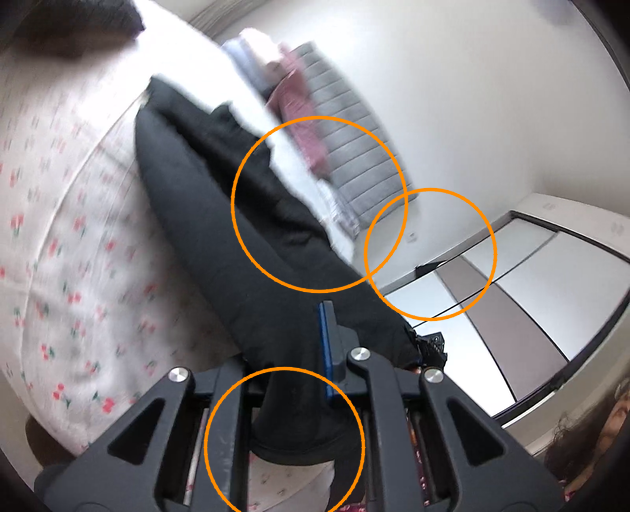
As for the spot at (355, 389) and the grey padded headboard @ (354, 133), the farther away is the grey padded headboard @ (354, 133).
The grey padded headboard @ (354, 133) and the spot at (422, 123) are 0.62 m apart.
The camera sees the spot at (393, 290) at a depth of 2.12 m.
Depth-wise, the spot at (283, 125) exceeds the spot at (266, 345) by 1.46 m.
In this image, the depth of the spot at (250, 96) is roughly 1.19 m.
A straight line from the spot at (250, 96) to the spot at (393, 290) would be 1.94 m long.
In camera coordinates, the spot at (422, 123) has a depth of 1.67 m.
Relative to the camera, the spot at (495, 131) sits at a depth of 1.49 m.
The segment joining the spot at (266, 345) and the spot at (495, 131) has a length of 2.49 m.
